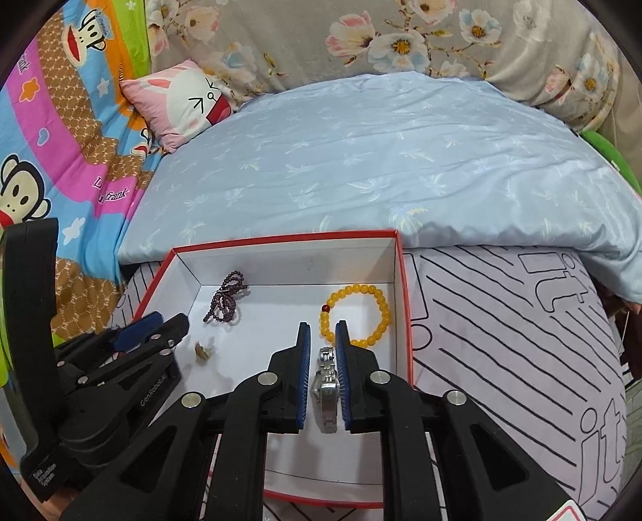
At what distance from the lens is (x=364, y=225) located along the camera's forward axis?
0.235 meters

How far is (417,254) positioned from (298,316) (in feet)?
0.441

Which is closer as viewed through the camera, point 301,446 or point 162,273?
point 301,446

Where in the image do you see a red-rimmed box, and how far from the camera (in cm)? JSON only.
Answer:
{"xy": [403, 280], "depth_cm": 15.6}

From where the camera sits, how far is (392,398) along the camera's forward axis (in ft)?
0.219

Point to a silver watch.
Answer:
(327, 384)

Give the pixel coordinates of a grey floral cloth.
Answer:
(361, 36)

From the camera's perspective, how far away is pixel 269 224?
264 mm

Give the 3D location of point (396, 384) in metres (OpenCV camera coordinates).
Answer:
(0.024, 0.038, 0.073)

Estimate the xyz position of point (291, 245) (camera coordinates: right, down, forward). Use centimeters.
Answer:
(-2.6, -2.1, 20.9)

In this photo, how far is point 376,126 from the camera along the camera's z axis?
0.415 metres

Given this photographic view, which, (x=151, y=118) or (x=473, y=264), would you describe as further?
(x=151, y=118)

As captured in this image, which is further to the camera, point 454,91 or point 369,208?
point 454,91

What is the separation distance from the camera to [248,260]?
0.230 meters

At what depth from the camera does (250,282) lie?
10.08 inches

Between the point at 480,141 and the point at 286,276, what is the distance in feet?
1.322

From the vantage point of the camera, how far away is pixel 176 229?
307 mm

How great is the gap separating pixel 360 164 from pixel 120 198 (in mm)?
481

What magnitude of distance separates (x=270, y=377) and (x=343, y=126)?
48.3 centimetres

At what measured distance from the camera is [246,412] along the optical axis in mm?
61
